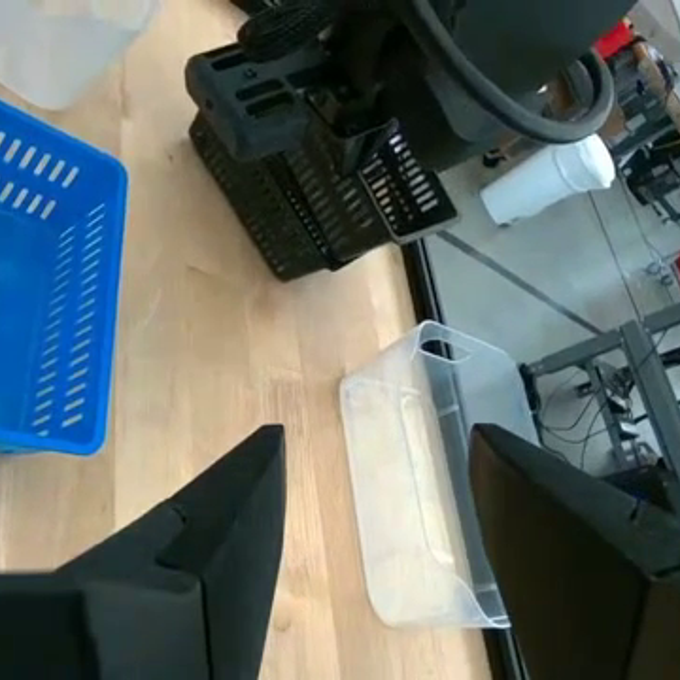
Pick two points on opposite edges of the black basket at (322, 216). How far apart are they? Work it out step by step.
Real span ~ 15.6 cm
Edge pixels: (226, 196), (452, 217)
Span in the image = sqrt((452 - 226)**2 + (217 - 196)**2) = 227 px
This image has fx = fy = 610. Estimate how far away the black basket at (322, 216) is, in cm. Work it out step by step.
Depth = focal length * real span / span in the image = 610 * 15.6 / 227 = 41.9 cm
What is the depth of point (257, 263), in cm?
43.9
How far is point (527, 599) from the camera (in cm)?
8.3
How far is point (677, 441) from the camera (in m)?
2.277
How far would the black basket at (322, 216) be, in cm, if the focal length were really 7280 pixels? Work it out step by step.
Depth = focal length * real span / span in the image = 7280 * 15.6 / 227 = 500.3 cm
